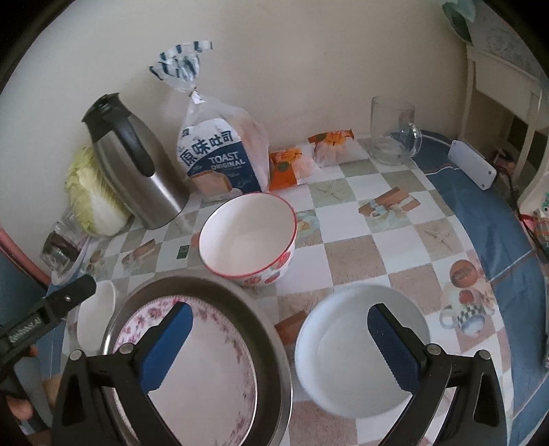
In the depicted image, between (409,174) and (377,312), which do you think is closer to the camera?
(377,312)

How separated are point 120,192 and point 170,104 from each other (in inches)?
8.07

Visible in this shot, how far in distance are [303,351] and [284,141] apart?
415 mm

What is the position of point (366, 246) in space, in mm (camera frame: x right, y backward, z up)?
(112, -253, -5)

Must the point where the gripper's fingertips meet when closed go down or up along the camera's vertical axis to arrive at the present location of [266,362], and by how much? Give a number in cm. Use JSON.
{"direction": "down", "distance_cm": 6.0}

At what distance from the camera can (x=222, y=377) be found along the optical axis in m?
0.167

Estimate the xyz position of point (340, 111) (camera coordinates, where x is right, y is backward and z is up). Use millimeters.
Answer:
(134, -374, 279)

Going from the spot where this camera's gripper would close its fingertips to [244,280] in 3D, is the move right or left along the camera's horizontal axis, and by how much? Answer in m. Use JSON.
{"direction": "left", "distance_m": 0.034}

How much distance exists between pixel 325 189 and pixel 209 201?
20.6 centimetres

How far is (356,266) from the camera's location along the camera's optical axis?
0.788 feet

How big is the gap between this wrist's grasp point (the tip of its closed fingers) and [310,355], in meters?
0.073

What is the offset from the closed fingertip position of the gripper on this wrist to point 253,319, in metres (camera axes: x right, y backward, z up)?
(-0.023, -0.043, -0.030)

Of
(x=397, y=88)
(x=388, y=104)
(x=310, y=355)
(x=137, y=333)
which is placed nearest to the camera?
(x=310, y=355)

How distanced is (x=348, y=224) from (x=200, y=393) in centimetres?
27.5

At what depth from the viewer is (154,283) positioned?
0.703 ft

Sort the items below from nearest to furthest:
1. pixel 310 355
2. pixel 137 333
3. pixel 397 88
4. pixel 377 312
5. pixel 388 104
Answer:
pixel 377 312
pixel 310 355
pixel 137 333
pixel 388 104
pixel 397 88

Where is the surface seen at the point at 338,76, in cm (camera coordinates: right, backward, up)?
(11.9, -31.1, 32.8)

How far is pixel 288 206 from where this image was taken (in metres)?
0.234

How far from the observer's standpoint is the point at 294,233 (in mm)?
212

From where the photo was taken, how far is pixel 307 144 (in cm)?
35.4

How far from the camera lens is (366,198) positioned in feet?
0.978

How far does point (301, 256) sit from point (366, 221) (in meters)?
0.106

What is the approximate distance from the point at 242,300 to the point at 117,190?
324 millimetres

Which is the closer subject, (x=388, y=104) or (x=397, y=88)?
(x=388, y=104)

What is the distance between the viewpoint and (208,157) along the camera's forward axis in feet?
0.936

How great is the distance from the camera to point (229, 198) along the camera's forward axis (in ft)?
1.185

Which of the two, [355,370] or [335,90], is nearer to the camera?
[355,370]
